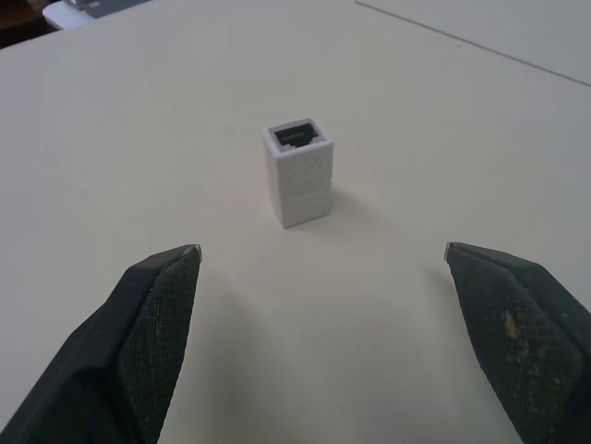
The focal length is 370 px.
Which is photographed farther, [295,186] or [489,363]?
[295,186]

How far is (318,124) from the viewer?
118 millimetres

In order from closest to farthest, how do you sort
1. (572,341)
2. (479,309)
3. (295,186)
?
(572,341), (479,309), (295,186)

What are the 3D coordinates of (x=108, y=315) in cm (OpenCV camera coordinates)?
(-3.2, 1.6, 6.2)

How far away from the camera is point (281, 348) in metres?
0.100

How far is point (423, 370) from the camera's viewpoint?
0.089 meters

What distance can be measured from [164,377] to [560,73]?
24.6 cm

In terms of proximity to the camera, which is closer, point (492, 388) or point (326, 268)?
point (492, 388)

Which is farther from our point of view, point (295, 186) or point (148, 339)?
point (295, 186)

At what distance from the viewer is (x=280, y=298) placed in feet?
0.375

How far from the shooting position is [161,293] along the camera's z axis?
0.073m

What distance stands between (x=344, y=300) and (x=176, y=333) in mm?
52

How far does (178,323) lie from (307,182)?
61 mm

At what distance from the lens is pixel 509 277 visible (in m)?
0.072

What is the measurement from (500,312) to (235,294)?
73 mm

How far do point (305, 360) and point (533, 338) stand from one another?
0.178 feet

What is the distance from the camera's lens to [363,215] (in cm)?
14.0

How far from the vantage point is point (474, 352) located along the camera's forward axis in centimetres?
9.1

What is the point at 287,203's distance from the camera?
0.125 m

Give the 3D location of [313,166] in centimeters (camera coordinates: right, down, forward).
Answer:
(0.6, -1.8, 11.7)

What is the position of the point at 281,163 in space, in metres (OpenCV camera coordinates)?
(-0.004, -0.018, 0.111)

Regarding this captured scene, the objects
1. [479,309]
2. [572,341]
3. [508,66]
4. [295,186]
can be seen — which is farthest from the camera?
[508,66]
